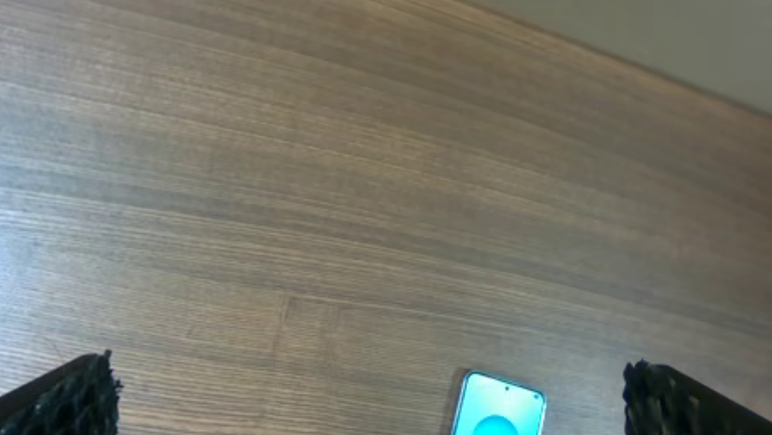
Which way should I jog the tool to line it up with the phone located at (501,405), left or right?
right
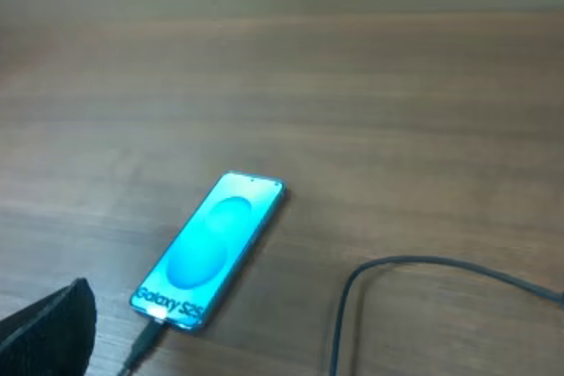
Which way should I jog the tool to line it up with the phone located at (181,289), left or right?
left
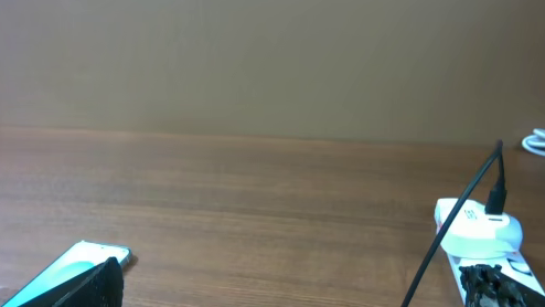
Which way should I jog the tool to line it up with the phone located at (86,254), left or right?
left
